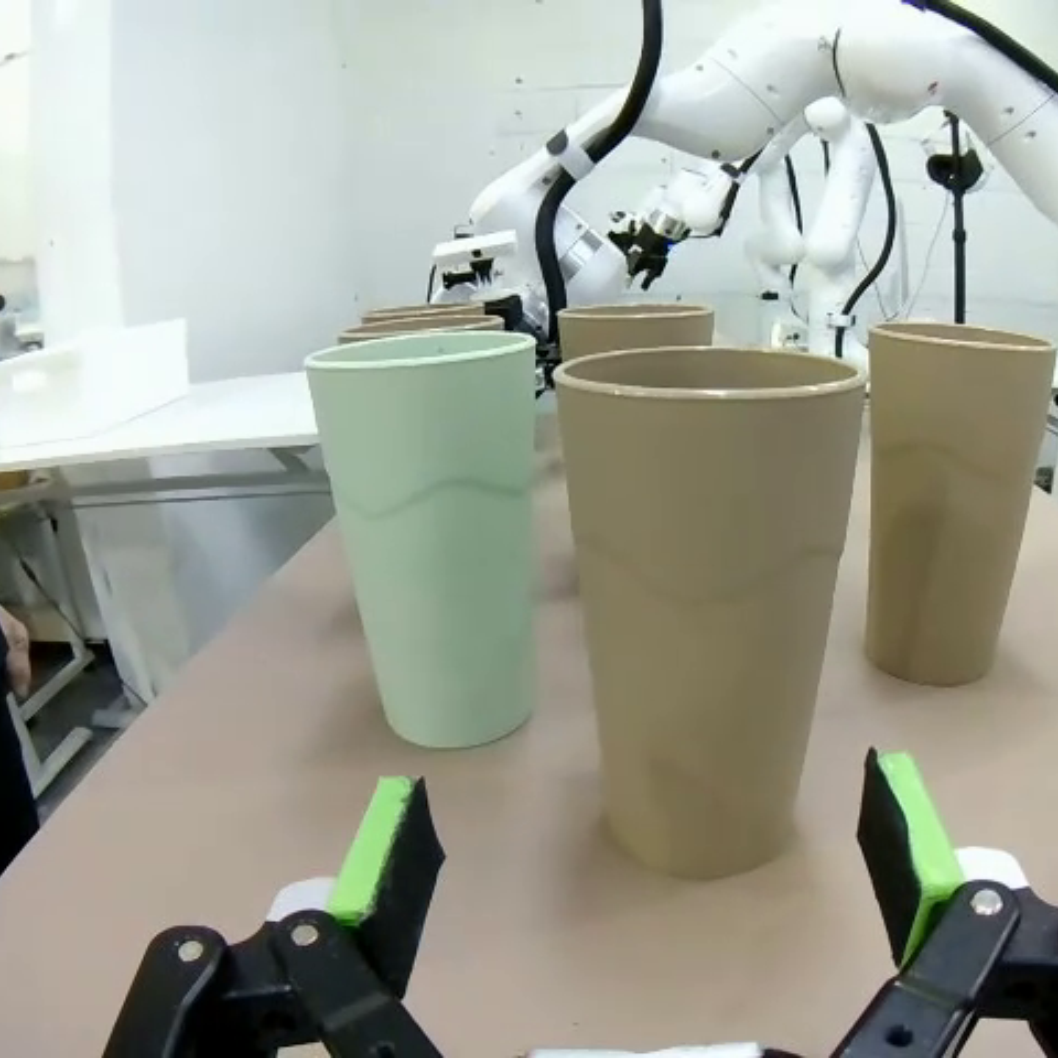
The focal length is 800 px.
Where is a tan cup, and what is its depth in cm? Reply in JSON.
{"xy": [710, 457], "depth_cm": 18.5}
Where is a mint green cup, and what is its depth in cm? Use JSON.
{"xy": [426, 417], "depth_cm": 26.3}
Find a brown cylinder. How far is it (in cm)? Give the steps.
Pixel: (594, 329)
Endpoints: (561, 335), (712, 318)
Size in the image = sqrt((712 - 561)^2 + (335 - 318)^2) = 152 px
Physical size ≈ 8.0 cm
Distance from the camera = focal length * physical size / size in the image = 800 * 8.0 / 152 = 42.1 cm
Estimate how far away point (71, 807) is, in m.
0.279
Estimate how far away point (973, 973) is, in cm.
7.3
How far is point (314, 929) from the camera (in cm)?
9.1
